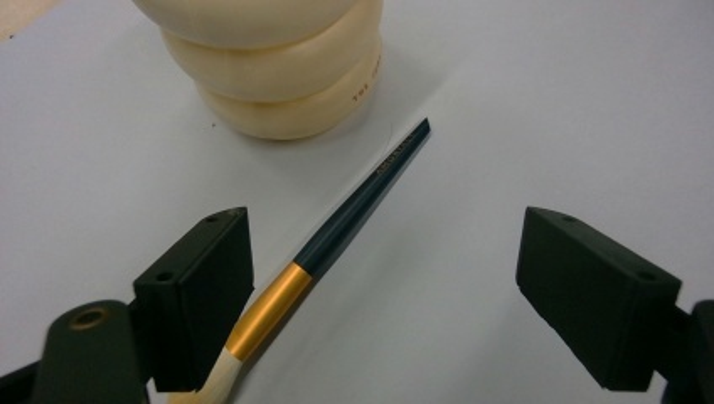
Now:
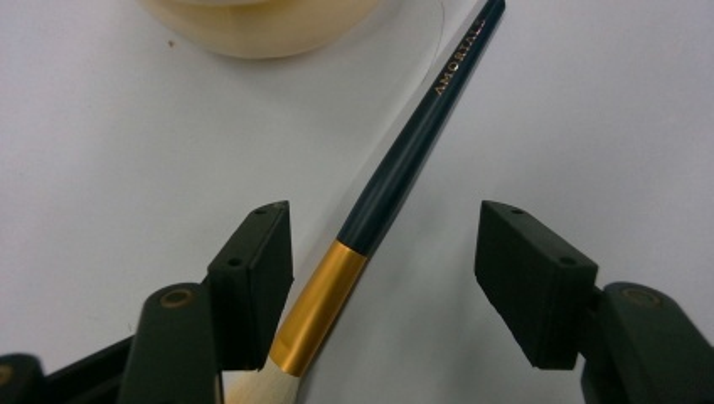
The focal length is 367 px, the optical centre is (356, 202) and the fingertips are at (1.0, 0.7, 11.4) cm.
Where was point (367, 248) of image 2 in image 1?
[314, 268]
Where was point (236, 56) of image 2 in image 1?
[253, 135]
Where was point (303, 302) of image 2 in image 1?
[258, 304]
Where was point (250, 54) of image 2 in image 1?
[262, 135]
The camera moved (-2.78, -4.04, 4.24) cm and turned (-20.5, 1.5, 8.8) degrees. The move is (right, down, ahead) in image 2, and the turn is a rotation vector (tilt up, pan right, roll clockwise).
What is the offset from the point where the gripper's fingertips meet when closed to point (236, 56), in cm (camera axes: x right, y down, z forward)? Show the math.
Same point in image 1: (253, 135)
Lens distortion: small
Corrected for the turn = (253, 135) rotated by (20.5, -1.5, -8.8) degrees = (206, 3)
Parallax in y = 3 - 56 = -53 px
Pixels from centre = 3 - 202 = -199 px
Depth = (focal length · move down - pixels from centre · move ahead) / parallax = (367 · (-4.04) - (-199) · 4.24) / (-53) = (-1482.68 - (-843.76)) / (-53) = -638.92 / (-53) = 12.1 cm
Right of the camera = (x - centre x) · depth / focal length = (236 - 356) · 12.1 / 367 = -4.0 cm
Down from the camera = (y - centre y) · depth / focal length = (56 - 202) · 12.1 / 367 = -4.8 cm
Offset = (right, down, depth) - fingertips = (-4.0, -4.8, 12.1) - (1.0, 0.7, 11.4) = (-5.0, -5.5, 0.7) cm
Between the fingers? no
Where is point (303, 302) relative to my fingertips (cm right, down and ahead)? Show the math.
Same point in image 1: (258, 304)
Lens distortion: small
Corrected for the turn = (258, 304) rotated by (20.5, -1.5, -8.8) degrees = (258, 185)
Parallax in y = 185 - 302 = -117 px
Pixels from centre = 185 - 202 = -17 px
Depth = (focal length · move down - pixels from centre · move ahead) / parallax = (367 · (-4.04) - (-17) · 4.24) / (-117) = (-1482.68 - (-72.08)) / (-117) = -1410.6 / (-117) = 12.1 cm
Right of the camera = (x - centre x) · depth / focal length = (303 - 356) · 12.1 / 367 = -1.7 cm
Down from the camera = (y - centre y) · depth / focal length = (302 - 202) · 12.1 / 367 = 3.3 cm
Offset = (right, down, depth) - fingertips = (-1.7, 3.3, 12.1) - (1.0, 0.7, 11.4) = (-2.7, 2.6, 0.7) cm
Between the fingers? no
